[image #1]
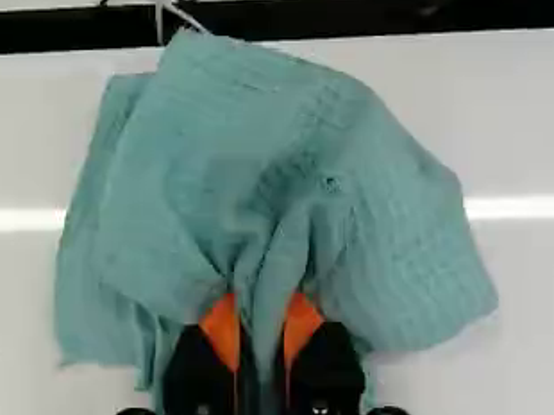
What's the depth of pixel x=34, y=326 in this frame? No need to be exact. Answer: Looks like 20cm.
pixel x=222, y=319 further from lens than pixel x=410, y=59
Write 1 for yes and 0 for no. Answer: 0
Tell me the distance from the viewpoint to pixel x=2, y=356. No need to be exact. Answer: 20cm.
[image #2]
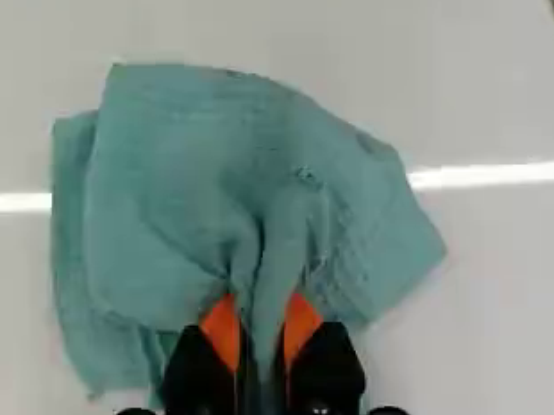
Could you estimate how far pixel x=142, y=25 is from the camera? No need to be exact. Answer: 28cm from the camera.
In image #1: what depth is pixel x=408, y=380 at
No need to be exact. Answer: 20cm or so.
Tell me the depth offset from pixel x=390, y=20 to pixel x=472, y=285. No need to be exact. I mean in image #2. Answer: Just about -5cm.
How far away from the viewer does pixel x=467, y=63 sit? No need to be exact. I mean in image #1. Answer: 26cm, roughly.
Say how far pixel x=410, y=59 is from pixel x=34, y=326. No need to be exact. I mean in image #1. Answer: About 25cm apart.
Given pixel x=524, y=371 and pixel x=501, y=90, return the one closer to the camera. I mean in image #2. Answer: Looks like pixel x=524, y=371.
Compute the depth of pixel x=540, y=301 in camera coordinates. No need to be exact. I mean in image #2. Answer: Looks like 24cm.
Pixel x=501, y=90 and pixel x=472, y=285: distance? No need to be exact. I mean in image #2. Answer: ~13cm
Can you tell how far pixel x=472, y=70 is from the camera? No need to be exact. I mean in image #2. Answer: That's 28cm.
